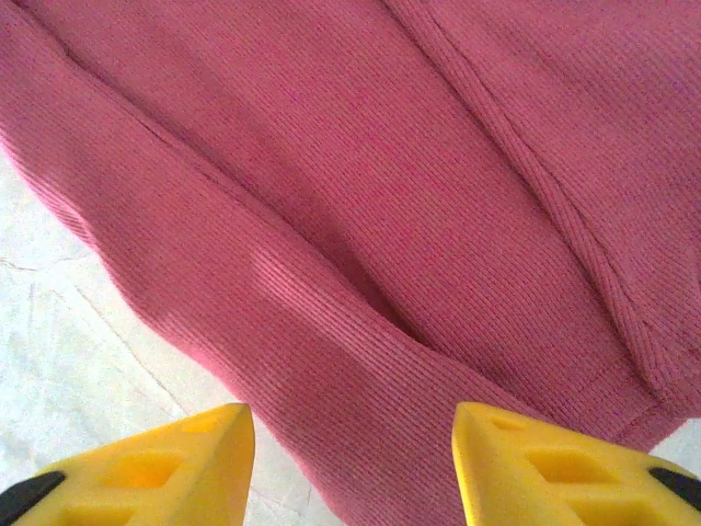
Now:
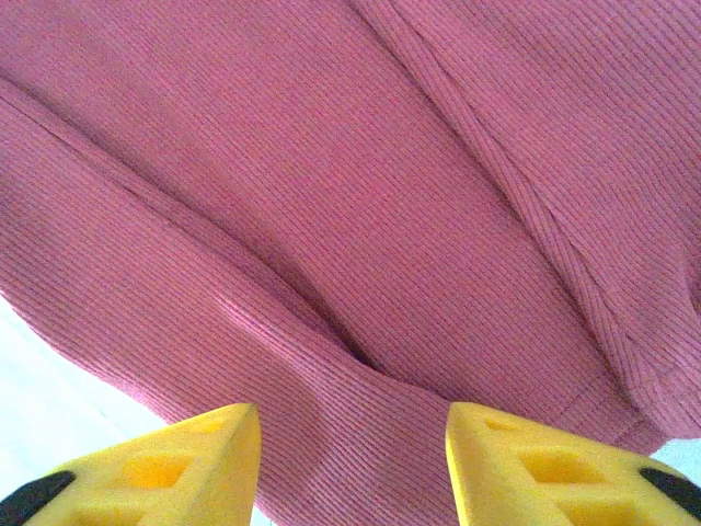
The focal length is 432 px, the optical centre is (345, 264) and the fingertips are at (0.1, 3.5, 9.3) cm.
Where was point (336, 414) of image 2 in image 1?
[381, 381]
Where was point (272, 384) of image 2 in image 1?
[320, 350]
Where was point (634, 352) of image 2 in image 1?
[650, 337]
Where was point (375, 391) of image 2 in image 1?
[417, 362]
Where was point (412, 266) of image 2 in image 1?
[454, 253]
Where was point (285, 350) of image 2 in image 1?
[335, 317]
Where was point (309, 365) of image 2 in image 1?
[357, 333]
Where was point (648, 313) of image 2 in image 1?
[663, 303]
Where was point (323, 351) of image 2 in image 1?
[371, 320]
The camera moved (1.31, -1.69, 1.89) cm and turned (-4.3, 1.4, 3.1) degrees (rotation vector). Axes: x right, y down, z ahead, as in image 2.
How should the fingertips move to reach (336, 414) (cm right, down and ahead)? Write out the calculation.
Same point in image 1: (381, 381)
Lens distortion: small
Without the rotation = (381, 381) rotated by (4.3, -1.4, -3.1) degrees = (375, 345)
Parallax in y = 345 - 414 = -69 px
Pixels from centre = 345 - 264 = 81 px
Depth = (focal length * move down - pixels from centre * move ahead) / parallax = (432 * (-1.69) - 81 * 1.89) / (-69) = (-730.08 - 153.09) / (-69) = -883.17 / (-69) = 12.8 cm
Right of the camera = (x - centre x) * depth / focal length = (336 - 345) * 12.8 / 432 = -0.3 cm
Down from the camera = (y - centre y) * depth / focal length = (414 - 264) * 12.8 / 432 = 4.4 cm
Offset = (right, down, depth) - fingertips = (-0.3, 4.4, 12.8) - (0.1, 3.5, 9.3) = (-0.4, 0.9, 3.5) cm
Would the fingertips close on that exact spot? no
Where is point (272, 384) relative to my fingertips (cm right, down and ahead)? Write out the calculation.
Same point in image 1: (320, 350)
Lens distortion: small
Without the rotation = (320, 350) rotated by (4.3, -1.4, -3.1) degrees = (314, 318)
Parallax in y = 318 - 384 = -66 px
Pixels from centre = 318 - 264 = 54 px
Depth = (focal length * move down - pixels from centre * move ahead) / parallax = (432 * (-1.69) - 54 * 1.89) / (-66) = (-730.08 - 102.06) / (-66) = -832.14 / (-66) = 12.6 cm
Right of the camera = (x - centre x) * depth / focal length = (272 - 345) * 12.6 / 432 = -2.1 cm
Down from the camera = (y - centre y) * depth / focal length = (384 - 264) * 12.6 / 432 = 3.5 cm
Offset = (right, down, depth) - fingertips = (-2.1, 3.5, 12.6) - (0.1, 3.5, 9.3) = (-2.2, 0.0, 3.3) cm
Would the fingertips close on that exact spot? no
